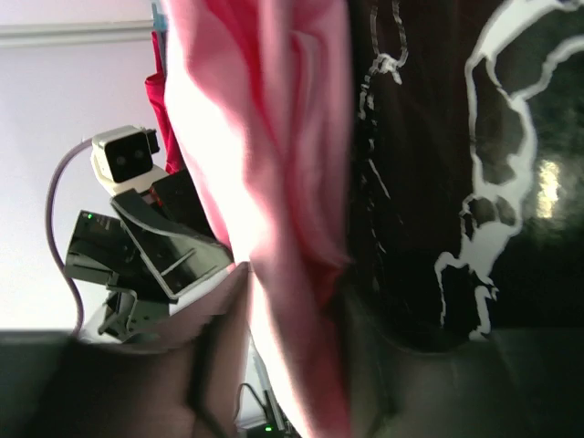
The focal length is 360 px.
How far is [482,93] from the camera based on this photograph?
0.243 feet

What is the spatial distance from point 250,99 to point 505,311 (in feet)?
0.300

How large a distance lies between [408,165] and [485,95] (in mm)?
34

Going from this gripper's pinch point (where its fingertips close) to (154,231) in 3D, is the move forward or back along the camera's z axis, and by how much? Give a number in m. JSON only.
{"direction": "forward", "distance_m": 0.125}

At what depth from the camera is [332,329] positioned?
128mm

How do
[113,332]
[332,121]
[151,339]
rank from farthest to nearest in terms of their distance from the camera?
[113,332]
[332,121]
[151,339]

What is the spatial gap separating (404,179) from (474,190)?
29 mm

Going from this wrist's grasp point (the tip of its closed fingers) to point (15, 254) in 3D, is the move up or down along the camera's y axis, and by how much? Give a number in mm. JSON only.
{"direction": "down", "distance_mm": 45}

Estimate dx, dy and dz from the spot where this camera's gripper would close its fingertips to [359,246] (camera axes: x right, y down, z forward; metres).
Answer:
(0.029, -0.009, 0.002)

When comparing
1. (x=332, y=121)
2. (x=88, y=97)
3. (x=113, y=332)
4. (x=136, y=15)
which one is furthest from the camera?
(x=88, y=97)

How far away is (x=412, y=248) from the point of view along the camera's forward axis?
11.2 cm

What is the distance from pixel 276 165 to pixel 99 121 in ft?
2.449

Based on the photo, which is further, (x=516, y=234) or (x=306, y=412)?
(x=306, y=412)

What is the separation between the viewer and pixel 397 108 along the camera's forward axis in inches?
4.14

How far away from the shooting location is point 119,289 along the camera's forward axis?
38.2cm

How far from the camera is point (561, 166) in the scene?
0.061m

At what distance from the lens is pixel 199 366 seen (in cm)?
6.5

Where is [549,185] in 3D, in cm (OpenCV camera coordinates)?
(4.6, -0.7, 6.4)

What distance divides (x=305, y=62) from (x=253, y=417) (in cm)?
86.2

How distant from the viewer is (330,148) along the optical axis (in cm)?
11.9

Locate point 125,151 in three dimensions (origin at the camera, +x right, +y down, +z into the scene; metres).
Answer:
(-0.154, -0.065, 0.321)

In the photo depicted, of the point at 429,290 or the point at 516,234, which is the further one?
the point at 429,290

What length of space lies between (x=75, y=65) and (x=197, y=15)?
735 millimetres

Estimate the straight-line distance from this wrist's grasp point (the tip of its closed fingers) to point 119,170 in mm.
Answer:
245

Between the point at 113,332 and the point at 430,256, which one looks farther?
the point at 113,332

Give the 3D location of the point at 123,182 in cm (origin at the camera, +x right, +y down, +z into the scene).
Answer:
(-15.9, -3.7, 32.8)

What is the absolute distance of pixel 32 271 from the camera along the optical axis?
2.470ft
